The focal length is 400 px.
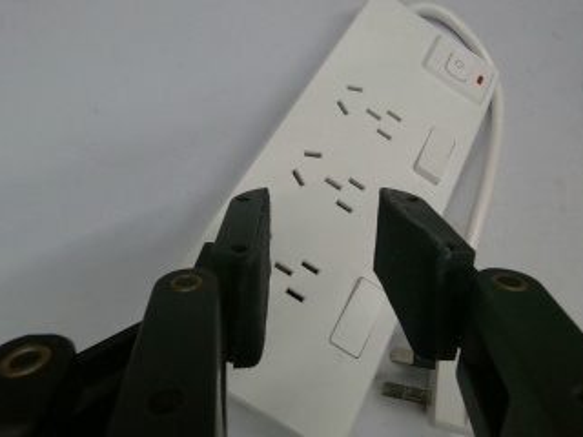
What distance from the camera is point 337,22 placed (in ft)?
0.765

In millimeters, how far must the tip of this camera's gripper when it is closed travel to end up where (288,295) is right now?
51

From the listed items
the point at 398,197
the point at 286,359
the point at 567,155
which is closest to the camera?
the point at 398,197

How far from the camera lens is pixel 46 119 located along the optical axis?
0.572ft

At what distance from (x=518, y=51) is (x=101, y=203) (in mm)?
271

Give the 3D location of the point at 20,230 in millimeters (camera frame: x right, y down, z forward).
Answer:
(-109, 5, 159)

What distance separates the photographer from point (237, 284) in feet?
0.253

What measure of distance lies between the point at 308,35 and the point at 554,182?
0.561ft

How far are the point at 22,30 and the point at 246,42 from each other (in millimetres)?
105

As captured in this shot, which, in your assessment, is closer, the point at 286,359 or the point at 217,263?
the point at 217,263

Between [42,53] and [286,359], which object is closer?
[286,359]

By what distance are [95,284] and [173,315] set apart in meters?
0.113

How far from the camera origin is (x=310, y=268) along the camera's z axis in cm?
15.8

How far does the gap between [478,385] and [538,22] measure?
30.1 centimetres

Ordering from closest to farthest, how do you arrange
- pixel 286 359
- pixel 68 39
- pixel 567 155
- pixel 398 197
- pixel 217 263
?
pixel 217 263 → pixel 398 197 → pixel 286 359 → pixel 68 39 → pixel 567 155

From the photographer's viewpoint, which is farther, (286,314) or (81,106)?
(81,106)

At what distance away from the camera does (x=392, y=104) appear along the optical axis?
7.49 inches

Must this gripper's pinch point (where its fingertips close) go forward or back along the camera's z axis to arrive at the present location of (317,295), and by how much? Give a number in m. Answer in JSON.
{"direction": "forward", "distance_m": 0.043}

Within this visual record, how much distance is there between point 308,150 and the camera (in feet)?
0.569

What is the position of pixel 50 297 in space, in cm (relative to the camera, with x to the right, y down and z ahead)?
(-9.4, 3.1, 15.5)

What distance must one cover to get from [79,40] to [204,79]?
0.198 feet

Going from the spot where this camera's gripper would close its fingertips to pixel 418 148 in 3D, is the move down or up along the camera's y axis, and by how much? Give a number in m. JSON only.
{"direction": "up", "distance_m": 0.035}

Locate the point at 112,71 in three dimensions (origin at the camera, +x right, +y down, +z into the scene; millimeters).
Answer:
(-85, -70, 189)

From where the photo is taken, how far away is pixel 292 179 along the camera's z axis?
167 millimetres

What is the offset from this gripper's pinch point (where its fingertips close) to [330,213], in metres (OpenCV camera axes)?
(0.005, -0.004, 0.055)

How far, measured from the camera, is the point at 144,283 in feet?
0.540

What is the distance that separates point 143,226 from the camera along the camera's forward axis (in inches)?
6.75
